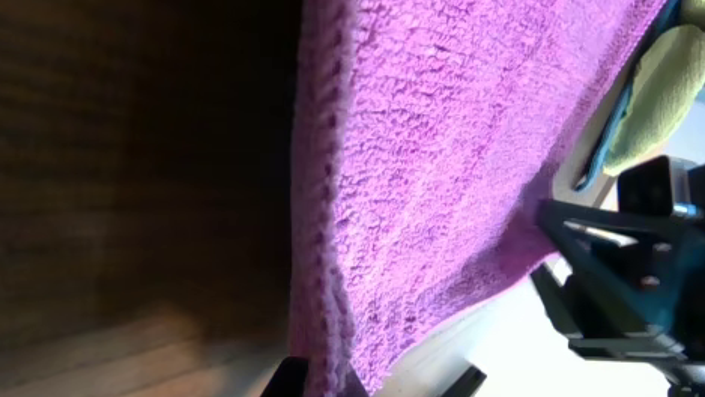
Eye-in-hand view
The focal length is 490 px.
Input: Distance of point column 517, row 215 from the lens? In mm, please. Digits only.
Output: 260
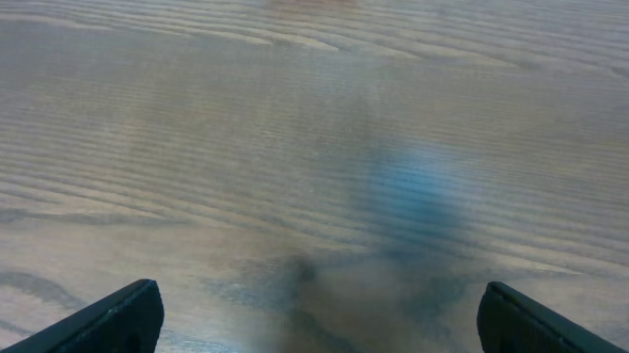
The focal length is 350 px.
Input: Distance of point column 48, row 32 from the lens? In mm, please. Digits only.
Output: 336
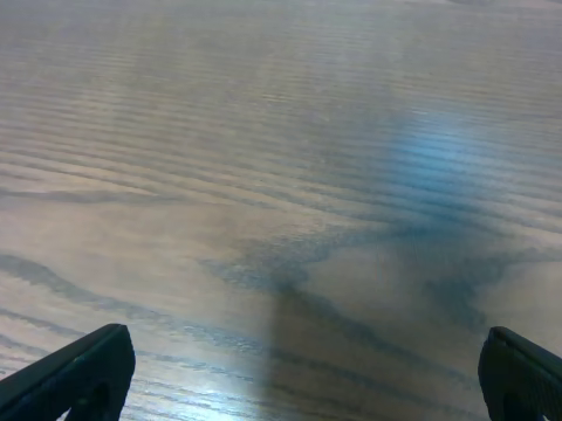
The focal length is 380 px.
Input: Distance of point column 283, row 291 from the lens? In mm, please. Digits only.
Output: 199
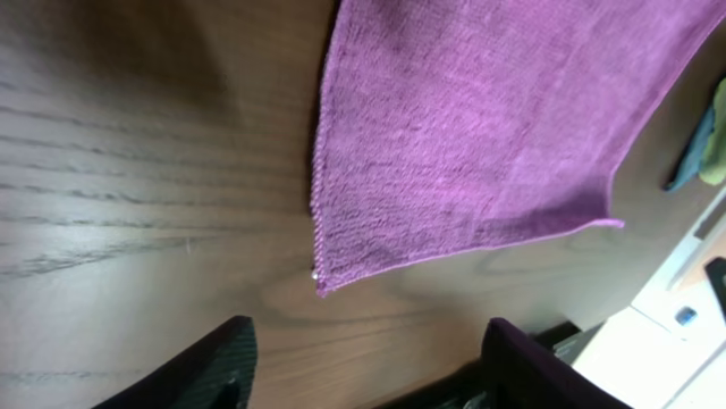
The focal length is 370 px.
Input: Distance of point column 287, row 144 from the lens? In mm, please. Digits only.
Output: 140
